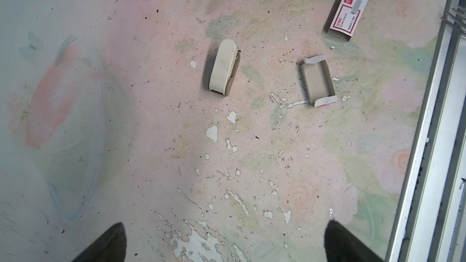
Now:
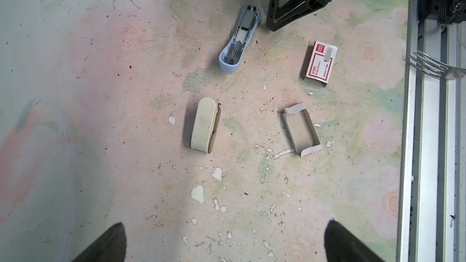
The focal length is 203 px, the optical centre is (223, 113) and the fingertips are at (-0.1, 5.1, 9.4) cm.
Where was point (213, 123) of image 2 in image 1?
[232, 68]
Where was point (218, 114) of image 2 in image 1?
[237, 60]
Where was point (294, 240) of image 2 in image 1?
[298, 183]
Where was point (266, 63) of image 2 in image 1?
[290, 14]
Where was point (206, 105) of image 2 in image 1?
[226, 47]
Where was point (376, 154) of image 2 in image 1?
[392, 112]
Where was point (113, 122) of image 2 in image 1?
[140, 62]
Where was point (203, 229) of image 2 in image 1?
[215, 164]
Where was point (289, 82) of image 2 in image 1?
[312, 34]
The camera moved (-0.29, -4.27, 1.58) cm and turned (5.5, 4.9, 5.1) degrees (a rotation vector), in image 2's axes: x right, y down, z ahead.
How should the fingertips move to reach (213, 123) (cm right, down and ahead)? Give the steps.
In image 1: (232, 68)
Lens distortion: small, but non-square pixels can throw off triangulation
Estimated depth ≈ 25.3 cm
Right of the camera = (x - centre x) · depth / focal length = (213 - 223) · 25.3 / 203 = -1.2 cm
Down from the camera = (y - centre y) · depth / focal length = (123 - 113) · 25.3 / 203 = 1.2 cm
From the fingertips = (right, down, depth) - fingertips = (-1.2, 1.2, 25.3) - (-0.1, 5.1, 9.4) = (-1.1, -3.9, 15.9) cm
Would the fingertips close on that exact spot? no
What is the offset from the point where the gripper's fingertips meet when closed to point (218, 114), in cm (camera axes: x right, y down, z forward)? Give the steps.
In image 1: (237, 60)
Lens distortion: small, but non-square pixels can throw off triangulation
Estimated depth ≈ 27.6 cm
Right of the camera = (x - centre x) · depth / focal length = (218 - 223) · 27.6 / 203 = -0.7 cm
Down from the camera = (y - centre y) · depth / focal length = (114 - 113) · 27.6 / 203 = 0.1 cm
From the fingertips = (right, down, depth) - fingertips = (-0.7, 0.1, 27.6) - (-0.1, 5.1, 9.4) = (-0.6, -5.0, 18.2) cm
Would the fingertips close on that exact spot? no
